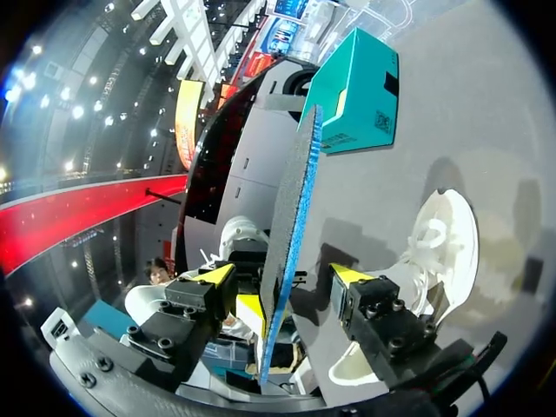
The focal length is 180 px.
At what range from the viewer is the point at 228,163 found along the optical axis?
248.3 centimetres

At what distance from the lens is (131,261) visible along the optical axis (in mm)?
5073

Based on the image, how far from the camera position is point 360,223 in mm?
404

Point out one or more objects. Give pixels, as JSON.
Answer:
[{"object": "insole", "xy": [295, 192]}]

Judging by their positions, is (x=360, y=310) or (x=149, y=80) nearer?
(x=360, y=310)

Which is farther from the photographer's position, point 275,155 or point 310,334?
point 275,155

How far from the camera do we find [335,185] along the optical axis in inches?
22.53

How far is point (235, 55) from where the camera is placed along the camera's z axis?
5300 mm

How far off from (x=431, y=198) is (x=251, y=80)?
2.864 meters

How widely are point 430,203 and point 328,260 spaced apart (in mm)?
361

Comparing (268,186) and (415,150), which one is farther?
(268,186)

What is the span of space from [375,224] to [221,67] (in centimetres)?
745.4

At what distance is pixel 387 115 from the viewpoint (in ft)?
1.061

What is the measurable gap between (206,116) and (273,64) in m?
4.042

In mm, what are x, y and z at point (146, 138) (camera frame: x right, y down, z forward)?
(-4510, -2039, 4660)

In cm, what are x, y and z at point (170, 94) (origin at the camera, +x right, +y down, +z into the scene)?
(-397.9, -377.1, 489.9)

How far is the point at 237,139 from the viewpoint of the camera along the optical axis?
2444 millimetres

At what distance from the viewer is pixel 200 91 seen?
515.7 centimetres
